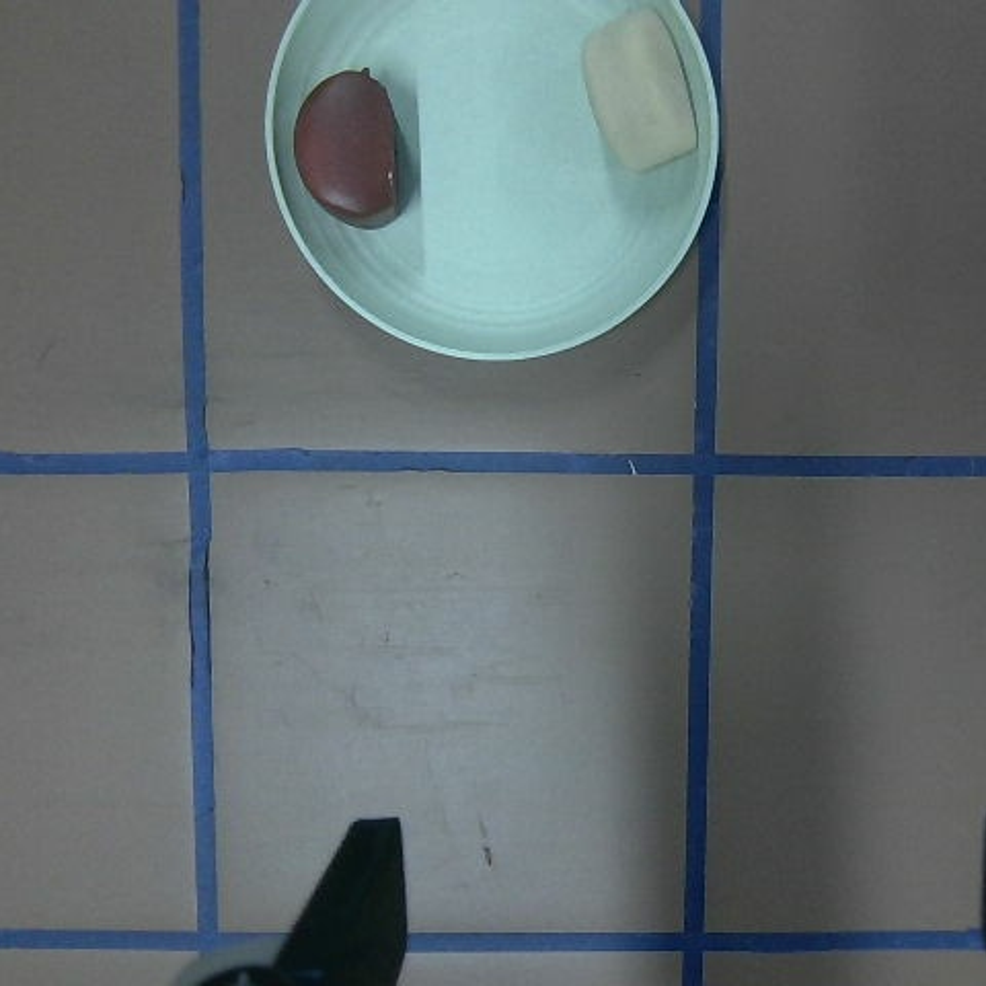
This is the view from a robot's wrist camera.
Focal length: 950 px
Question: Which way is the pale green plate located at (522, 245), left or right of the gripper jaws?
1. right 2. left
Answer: 2

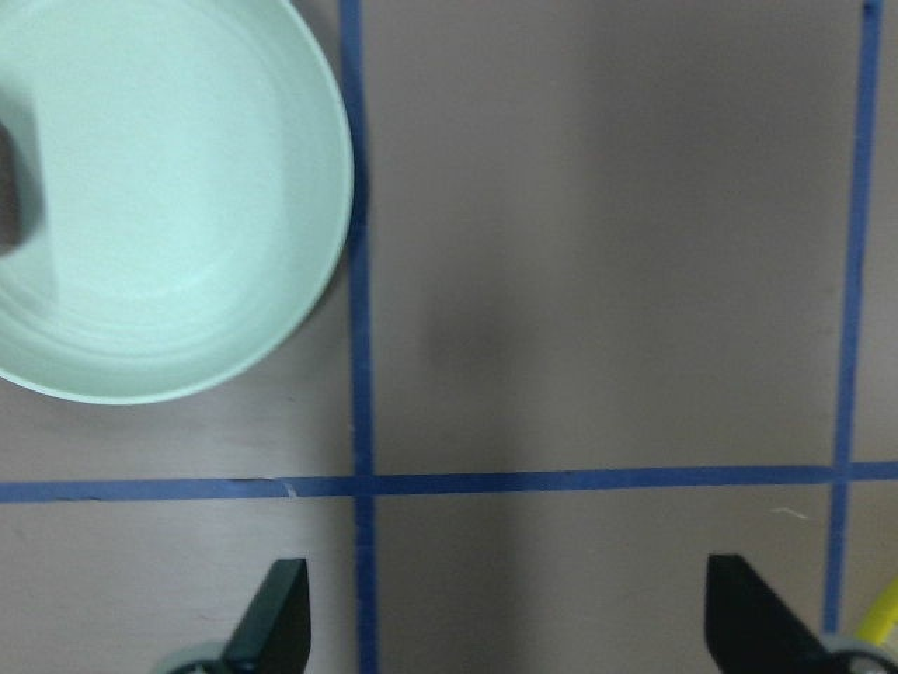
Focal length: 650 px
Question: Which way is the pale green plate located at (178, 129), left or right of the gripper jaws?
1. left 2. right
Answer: 1

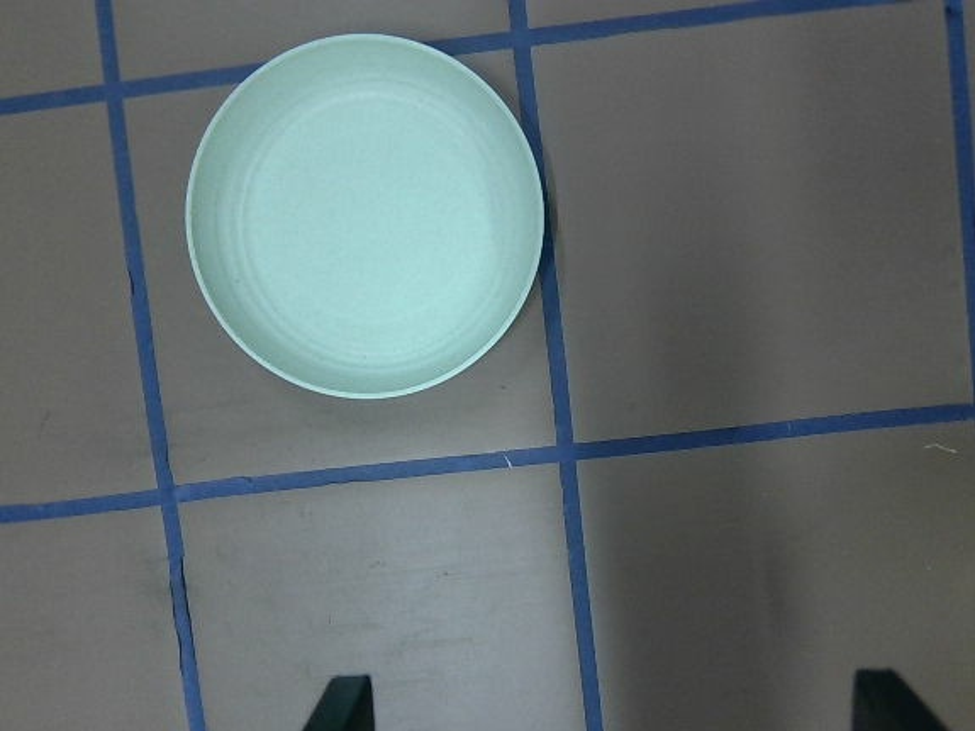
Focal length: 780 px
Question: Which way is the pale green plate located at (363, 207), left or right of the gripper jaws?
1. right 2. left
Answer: 2

